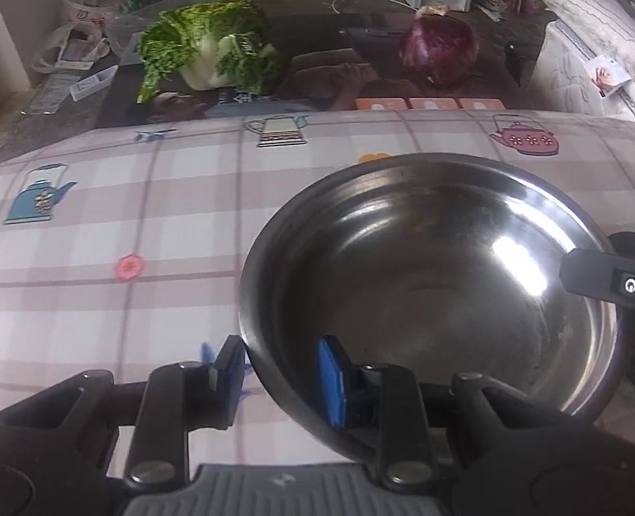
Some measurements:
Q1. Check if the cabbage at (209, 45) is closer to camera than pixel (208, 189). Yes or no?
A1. no

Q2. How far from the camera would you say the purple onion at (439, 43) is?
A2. 428mm

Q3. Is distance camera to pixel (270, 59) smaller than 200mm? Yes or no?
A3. no

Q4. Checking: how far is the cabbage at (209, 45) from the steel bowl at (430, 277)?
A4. 363mm

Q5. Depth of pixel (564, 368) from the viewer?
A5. 157mm

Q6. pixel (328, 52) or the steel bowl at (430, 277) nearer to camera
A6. the steel bowl at (430, 277)

